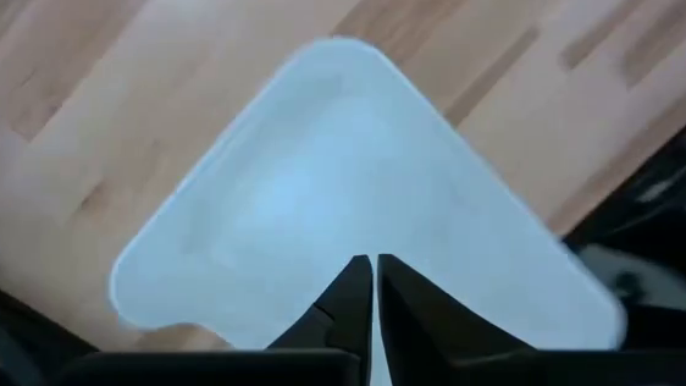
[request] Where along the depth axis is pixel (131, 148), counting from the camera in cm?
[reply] 26.0 centimetres.
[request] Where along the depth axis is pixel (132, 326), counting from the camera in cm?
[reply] 29.5 centimetres.
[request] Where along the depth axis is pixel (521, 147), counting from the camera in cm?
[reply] 30.2 centimetres.
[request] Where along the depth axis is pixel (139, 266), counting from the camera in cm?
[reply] 28.2 centimetres.
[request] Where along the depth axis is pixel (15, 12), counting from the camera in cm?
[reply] 22.9 centimetres.
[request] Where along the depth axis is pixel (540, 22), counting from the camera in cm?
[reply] 27.8 centimetres.
